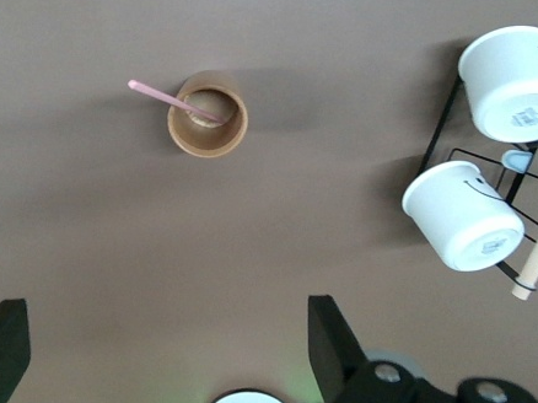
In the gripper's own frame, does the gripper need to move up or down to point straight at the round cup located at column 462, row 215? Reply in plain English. To aim directly at the round cup located at column 462, row 215, the end effector must shift, in its own frame, down.
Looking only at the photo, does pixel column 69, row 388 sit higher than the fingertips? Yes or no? No.
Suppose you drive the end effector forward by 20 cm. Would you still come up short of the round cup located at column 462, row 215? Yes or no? yes
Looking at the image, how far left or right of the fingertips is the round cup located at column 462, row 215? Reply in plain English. The horizontal offset in the image from the tool tip to the round cup located at column 462, row 215 is 278 mm right.
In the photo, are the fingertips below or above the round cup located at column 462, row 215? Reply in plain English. In the photo, the fingertips are below the round cup located at column 462, row 215.
